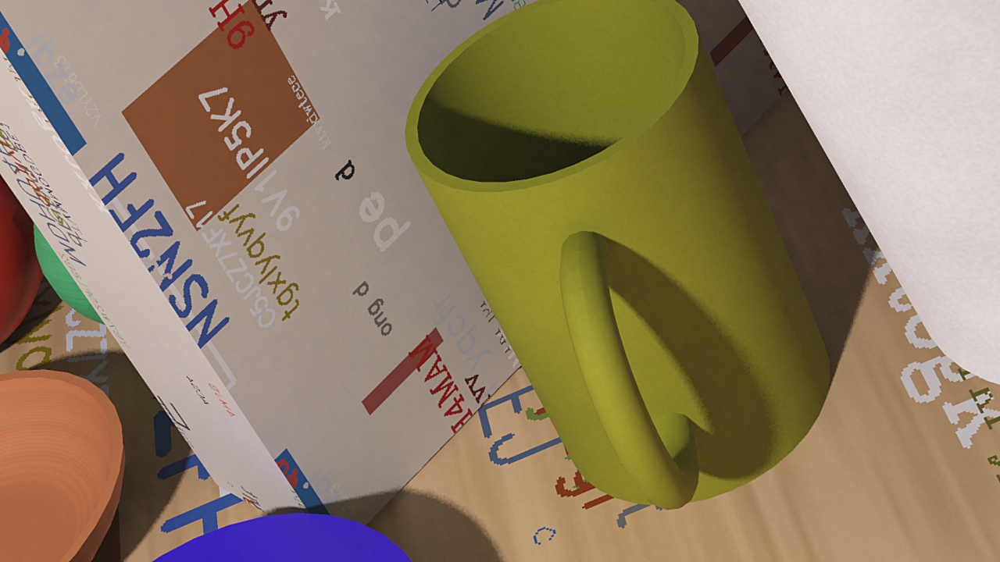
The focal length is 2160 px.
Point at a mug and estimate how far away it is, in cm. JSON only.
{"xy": [625, 237], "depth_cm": 45.8}
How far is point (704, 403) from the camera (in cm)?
49.0
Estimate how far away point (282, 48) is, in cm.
48.8
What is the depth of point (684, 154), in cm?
45.6
